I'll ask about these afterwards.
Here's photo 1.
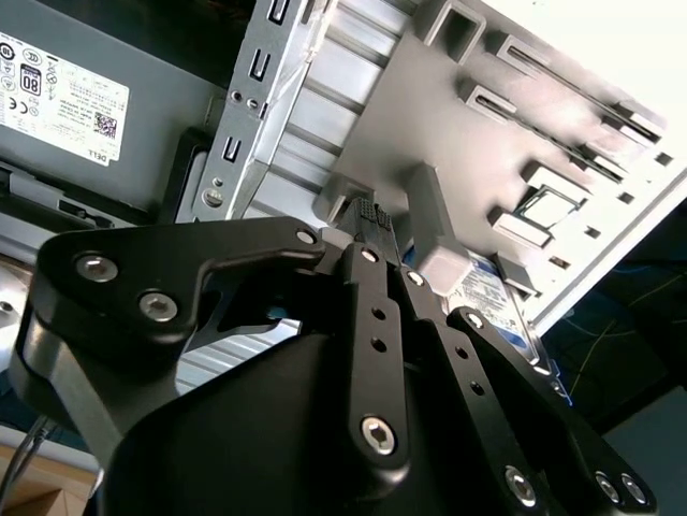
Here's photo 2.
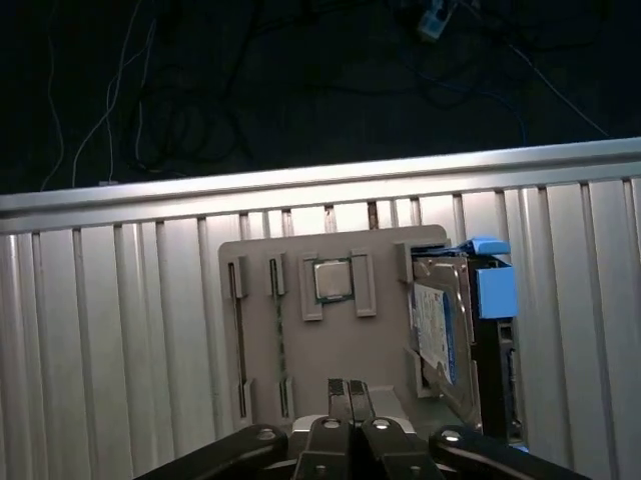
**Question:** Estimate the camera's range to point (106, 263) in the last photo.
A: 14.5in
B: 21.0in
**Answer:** A

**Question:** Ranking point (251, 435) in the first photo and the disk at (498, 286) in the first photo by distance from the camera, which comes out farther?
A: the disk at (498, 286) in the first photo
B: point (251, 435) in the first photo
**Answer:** A

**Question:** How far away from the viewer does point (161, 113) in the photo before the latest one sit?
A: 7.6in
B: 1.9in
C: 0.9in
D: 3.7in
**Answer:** A

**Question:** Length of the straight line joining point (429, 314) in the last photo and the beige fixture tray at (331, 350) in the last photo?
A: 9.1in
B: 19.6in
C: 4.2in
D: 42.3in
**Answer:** C

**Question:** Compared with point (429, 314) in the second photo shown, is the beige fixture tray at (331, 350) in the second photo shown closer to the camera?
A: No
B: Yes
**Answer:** A

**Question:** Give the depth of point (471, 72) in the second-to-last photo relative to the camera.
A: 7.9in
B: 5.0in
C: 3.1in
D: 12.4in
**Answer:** D

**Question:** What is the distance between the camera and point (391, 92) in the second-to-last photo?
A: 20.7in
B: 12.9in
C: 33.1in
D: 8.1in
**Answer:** B

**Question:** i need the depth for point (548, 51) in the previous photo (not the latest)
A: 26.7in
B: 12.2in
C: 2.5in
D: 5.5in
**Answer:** B

